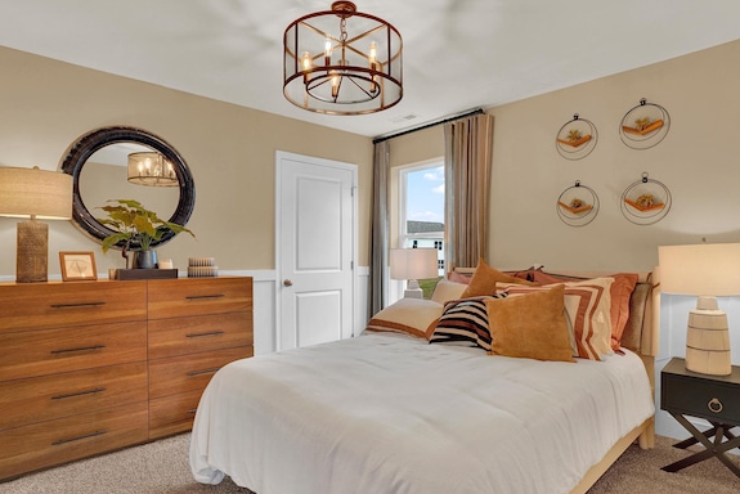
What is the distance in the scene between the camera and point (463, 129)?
12.4ft

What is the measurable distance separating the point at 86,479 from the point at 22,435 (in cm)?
42

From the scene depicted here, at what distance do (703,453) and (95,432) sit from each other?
329cm

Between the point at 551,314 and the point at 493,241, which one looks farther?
the point at 493,241

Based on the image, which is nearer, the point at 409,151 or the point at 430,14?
the point at 430,14

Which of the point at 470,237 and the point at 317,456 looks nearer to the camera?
the point at 317,456

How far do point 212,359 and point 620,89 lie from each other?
3.34 meters

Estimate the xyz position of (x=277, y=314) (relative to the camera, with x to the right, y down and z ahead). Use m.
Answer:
(-0.82, 0.60, 3.89)

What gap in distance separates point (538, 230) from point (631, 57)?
1.30m

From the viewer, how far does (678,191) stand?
8.72ft

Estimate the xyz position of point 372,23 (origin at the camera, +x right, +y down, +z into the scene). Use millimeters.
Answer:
(16, -1177, 2305)

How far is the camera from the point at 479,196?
11.9ft

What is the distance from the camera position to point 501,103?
357 centimetres

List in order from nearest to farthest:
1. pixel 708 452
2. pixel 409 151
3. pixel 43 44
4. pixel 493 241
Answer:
pixel 708 452 < pixel 43 44 < pixel 493 241 < pixel 409 151

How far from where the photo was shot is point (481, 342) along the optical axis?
231 centimetres

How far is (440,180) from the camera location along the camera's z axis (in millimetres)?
4222

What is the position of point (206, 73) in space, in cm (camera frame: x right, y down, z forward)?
(-114, -121, 310)

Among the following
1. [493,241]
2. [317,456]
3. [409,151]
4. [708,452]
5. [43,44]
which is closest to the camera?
[317,456]

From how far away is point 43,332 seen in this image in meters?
2.41

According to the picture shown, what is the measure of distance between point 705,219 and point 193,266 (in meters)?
3.33

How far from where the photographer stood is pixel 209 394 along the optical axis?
6.80ft

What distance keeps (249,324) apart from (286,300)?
828 mm

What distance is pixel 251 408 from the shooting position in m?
1.76
